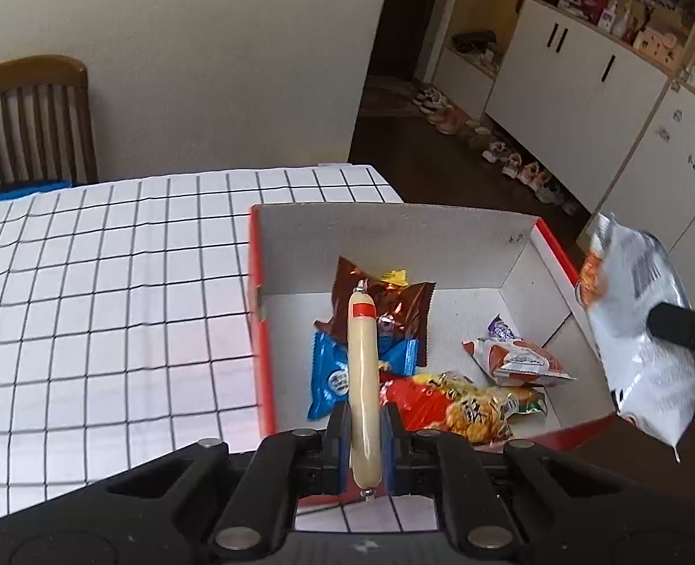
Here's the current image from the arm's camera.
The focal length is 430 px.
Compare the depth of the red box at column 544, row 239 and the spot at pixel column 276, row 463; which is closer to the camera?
Looks like the spot at pixel column 276, row 463.

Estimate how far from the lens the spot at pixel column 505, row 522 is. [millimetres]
Around 60 mm.

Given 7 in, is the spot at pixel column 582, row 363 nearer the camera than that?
No

